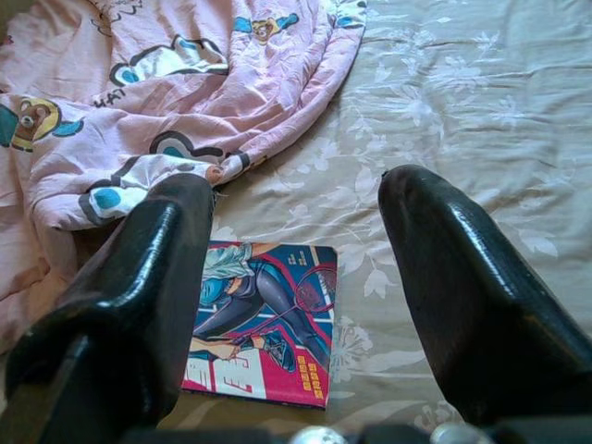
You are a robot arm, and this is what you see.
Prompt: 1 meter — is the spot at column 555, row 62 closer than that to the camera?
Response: yes

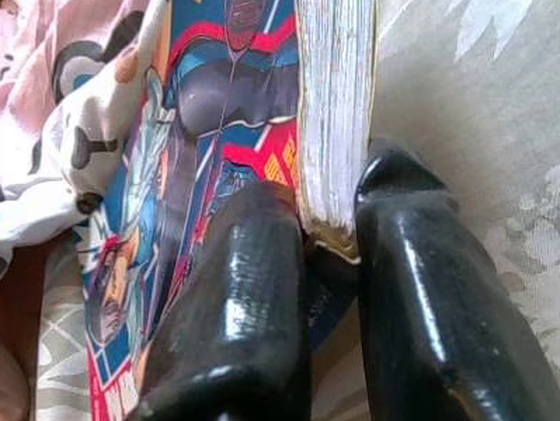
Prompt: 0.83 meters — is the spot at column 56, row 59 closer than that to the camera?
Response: yes

